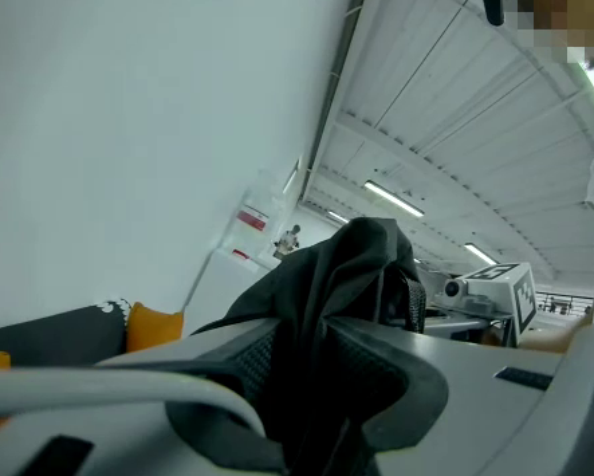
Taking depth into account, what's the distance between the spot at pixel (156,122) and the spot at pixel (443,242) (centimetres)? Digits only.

541

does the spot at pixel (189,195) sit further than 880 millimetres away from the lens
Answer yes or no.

no

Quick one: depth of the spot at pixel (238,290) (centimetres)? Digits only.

117

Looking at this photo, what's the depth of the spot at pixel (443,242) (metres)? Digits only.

4.20

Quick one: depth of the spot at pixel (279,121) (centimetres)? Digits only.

116

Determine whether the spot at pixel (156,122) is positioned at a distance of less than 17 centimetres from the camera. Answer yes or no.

no

